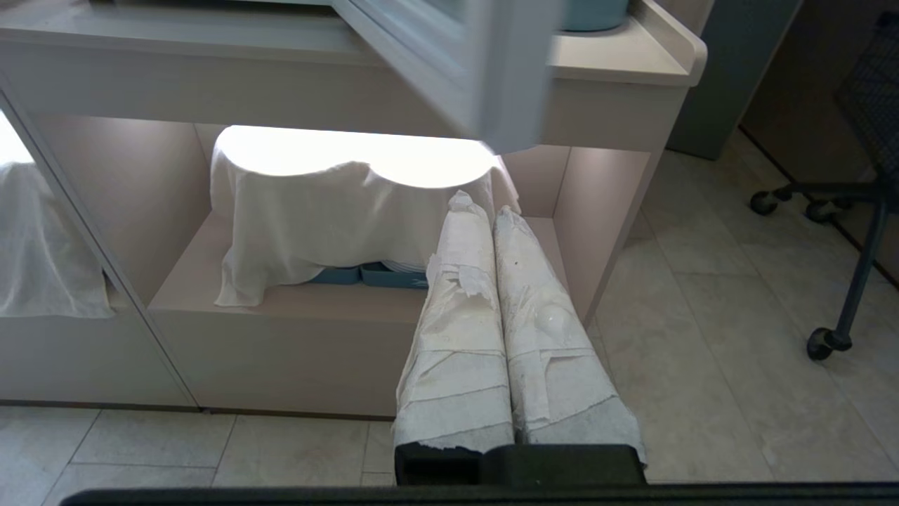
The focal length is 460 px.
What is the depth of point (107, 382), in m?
1.034
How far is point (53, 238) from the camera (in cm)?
81.4
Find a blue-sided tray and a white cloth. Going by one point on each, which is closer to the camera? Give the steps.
Blue-sided tray: pixel (335, 275), depth ≈ 91.2 cm
White cloth: pixel (332, 197), depth ≈ 80.0 cm
Comparison: 80.0 < 91.2
Answer: white cloth
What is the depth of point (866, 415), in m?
1.263
